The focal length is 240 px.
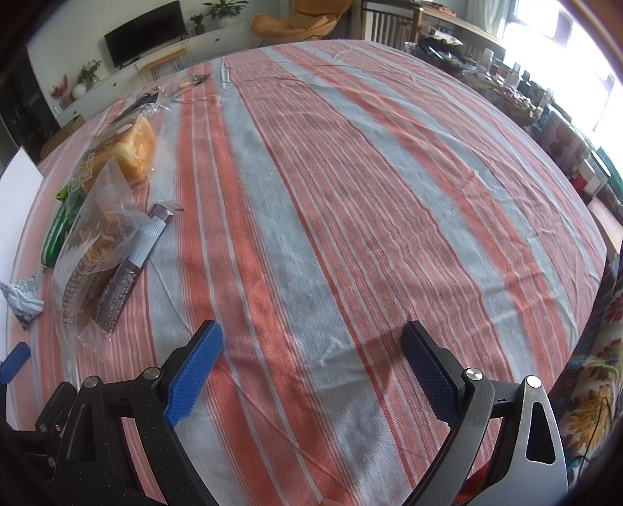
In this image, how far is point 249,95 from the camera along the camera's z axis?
0.24 meters

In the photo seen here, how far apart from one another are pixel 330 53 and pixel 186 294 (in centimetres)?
47.8

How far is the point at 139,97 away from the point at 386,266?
527 mm

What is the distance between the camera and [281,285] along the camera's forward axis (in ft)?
0.42

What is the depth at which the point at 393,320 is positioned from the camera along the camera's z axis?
0.12 metres

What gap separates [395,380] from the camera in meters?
0.10

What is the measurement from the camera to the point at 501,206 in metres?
0.15

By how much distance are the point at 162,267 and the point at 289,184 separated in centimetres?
10.2

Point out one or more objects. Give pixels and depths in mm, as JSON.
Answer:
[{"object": "striped tablecloth", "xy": [331, 195], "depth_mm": 156}]

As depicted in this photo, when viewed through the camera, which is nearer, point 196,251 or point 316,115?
point 196,251

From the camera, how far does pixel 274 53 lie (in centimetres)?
34.4

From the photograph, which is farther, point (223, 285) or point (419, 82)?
point (419, 82)

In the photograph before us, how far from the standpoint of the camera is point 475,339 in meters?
0.11

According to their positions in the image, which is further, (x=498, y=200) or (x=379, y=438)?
(x=498, y=200)

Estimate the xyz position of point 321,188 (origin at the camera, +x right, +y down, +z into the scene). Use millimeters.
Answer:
(9, -47, 159)

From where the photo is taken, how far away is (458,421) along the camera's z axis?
0.05 m

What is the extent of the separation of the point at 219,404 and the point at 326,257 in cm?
9.8

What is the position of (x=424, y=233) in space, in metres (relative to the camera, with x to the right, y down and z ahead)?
(0.074, -0.015, 0.140)
